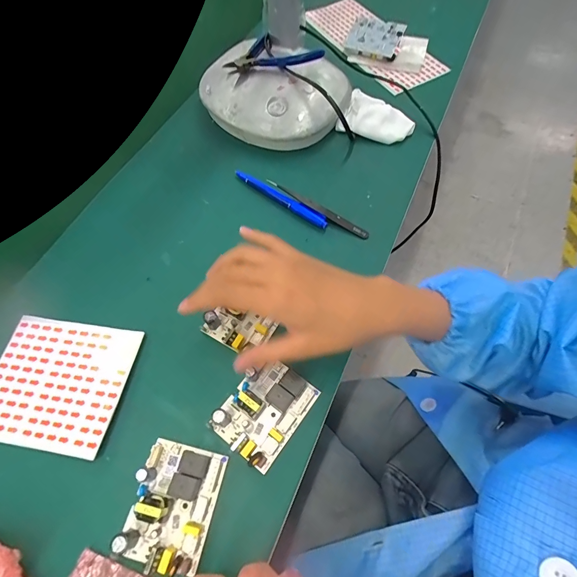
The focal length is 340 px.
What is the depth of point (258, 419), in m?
0.275
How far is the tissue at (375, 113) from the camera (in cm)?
44.6
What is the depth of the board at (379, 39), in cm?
51.7
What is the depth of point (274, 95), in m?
0.420
